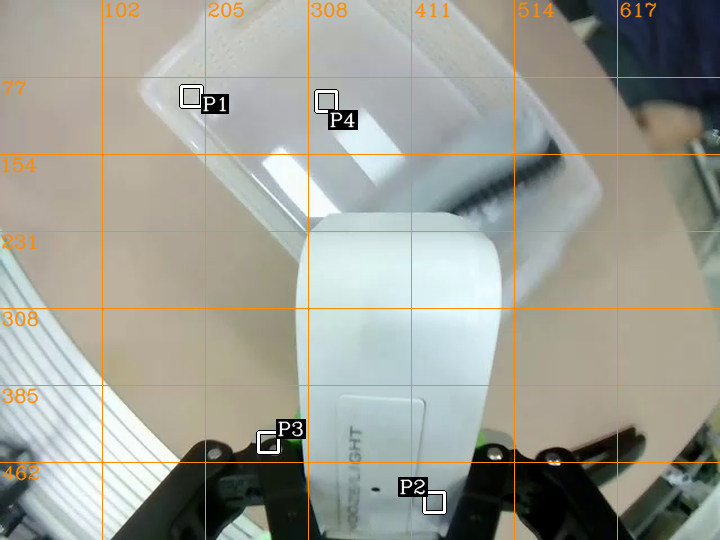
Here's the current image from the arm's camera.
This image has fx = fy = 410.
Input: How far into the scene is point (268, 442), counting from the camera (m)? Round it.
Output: 0.11
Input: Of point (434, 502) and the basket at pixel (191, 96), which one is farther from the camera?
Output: basket at pixel (191, 96)
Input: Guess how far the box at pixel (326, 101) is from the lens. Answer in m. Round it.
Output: 0.33
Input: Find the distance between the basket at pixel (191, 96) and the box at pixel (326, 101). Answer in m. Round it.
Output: 0.12
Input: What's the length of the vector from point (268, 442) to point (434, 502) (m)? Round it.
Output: 0.05
